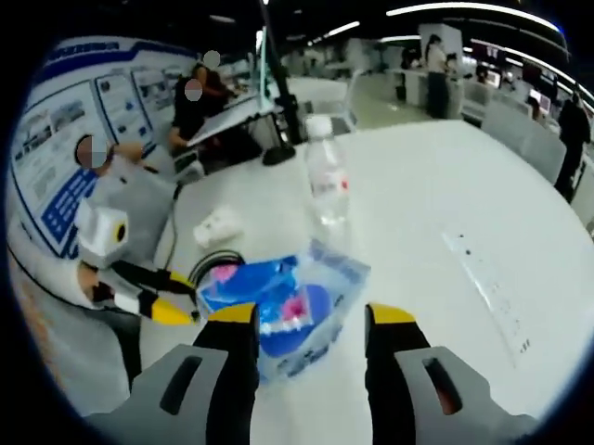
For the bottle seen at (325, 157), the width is 50 millimetres.
